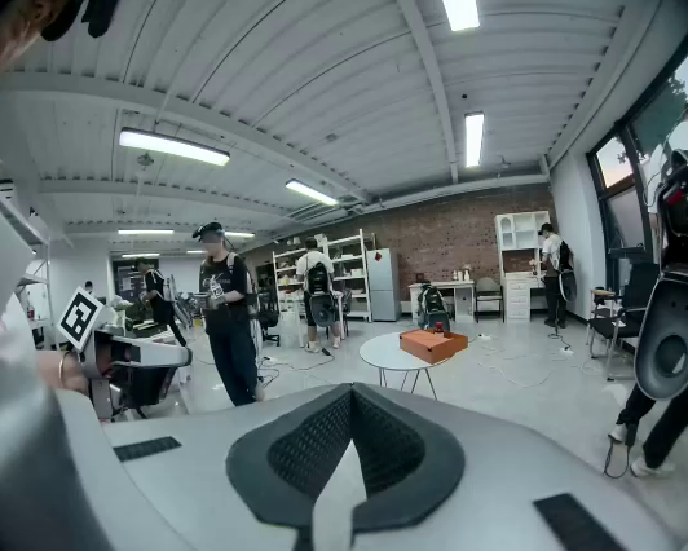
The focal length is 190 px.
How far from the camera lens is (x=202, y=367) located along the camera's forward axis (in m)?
2.408

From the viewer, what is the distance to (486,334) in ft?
8.170

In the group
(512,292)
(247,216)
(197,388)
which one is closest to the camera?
(197,388)

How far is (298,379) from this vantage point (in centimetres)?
205.9

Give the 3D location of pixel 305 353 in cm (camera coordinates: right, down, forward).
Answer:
(-59.3, 119.4, 282.4)

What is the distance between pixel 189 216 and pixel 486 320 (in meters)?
7.098

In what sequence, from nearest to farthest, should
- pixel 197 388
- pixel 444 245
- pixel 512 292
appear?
1. pixel 197 388
2. pixel 512 292
3. pixel 444 245

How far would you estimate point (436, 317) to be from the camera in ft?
8.331

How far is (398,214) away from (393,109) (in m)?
2.727

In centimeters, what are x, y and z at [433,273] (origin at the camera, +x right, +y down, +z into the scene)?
(199.6, -6.0, 408.6)

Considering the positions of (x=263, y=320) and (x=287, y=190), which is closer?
(x=263, y=320)

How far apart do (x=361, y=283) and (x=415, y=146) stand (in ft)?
10.707

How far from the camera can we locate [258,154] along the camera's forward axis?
8.423 feet

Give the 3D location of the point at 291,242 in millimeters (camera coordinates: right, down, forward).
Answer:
(-1545, -981, 5660)

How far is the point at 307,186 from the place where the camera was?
3124 mm

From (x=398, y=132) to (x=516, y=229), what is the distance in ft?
9.091

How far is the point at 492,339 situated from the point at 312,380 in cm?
249.7

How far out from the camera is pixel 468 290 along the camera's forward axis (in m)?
3.432

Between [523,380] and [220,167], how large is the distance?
4748 mm

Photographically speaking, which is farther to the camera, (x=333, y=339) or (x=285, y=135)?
(x=333, y=339)

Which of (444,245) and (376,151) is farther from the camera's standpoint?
(444,245)

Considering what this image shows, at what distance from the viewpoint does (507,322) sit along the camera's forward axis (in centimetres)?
273.3

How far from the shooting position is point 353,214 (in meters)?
5.035
